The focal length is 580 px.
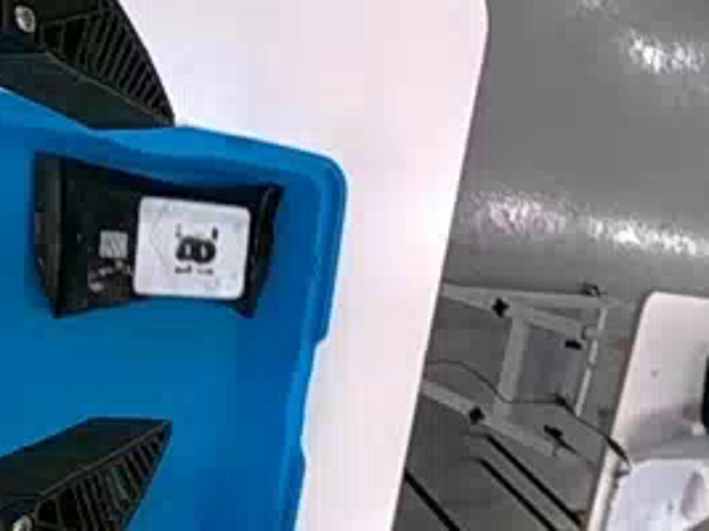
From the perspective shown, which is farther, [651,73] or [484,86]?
[651,73]

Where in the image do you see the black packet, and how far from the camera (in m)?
[163, 240], 0.342 m

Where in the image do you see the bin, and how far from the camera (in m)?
(211, 396), 0.420 m

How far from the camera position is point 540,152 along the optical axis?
6.391 ft

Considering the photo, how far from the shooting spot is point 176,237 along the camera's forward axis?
34.5 cm

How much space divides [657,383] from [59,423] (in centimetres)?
109.3

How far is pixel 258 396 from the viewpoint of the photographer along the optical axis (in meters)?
0.406

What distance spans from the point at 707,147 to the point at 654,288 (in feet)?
2.443

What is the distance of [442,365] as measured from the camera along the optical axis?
1.820 metres

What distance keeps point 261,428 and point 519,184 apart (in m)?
1.677

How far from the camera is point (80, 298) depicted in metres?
0.333

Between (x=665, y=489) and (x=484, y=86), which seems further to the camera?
(x=484, y=86)

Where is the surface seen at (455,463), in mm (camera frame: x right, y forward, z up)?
(349, 1960, -685)

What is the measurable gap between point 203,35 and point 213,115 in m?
0.049

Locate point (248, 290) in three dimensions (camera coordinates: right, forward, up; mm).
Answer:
(-70, 386, -17)

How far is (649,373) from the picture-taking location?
1.077 metres

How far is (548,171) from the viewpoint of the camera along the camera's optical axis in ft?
6.563

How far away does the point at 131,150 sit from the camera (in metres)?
0.304

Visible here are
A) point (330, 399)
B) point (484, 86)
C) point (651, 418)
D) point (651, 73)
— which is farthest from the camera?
point (651, 73)
